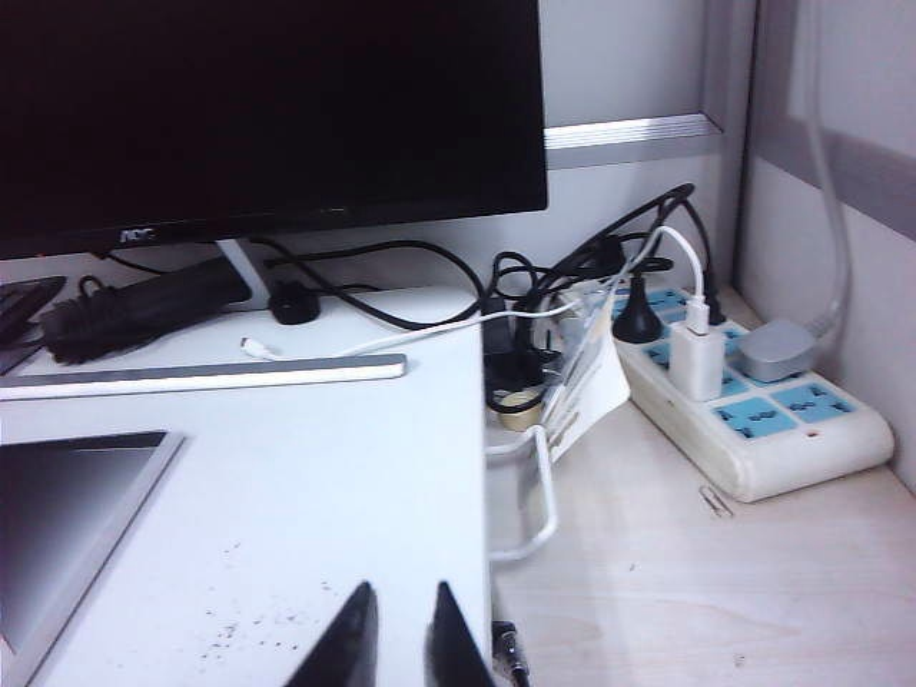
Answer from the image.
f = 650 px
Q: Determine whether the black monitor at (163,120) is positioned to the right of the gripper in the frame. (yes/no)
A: no
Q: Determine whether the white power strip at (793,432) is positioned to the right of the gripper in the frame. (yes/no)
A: yes
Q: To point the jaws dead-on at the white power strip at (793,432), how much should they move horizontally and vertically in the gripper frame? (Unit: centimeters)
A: right by 18.6 centimeters / down by 15.1 centimeters
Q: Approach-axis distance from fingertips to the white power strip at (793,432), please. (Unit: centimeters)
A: roughly 22.5 centimeters
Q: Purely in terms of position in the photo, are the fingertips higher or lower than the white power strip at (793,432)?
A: lower
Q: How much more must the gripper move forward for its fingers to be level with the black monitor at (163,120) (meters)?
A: roughly 0.351 meters
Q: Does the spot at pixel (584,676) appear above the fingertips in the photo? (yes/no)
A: no
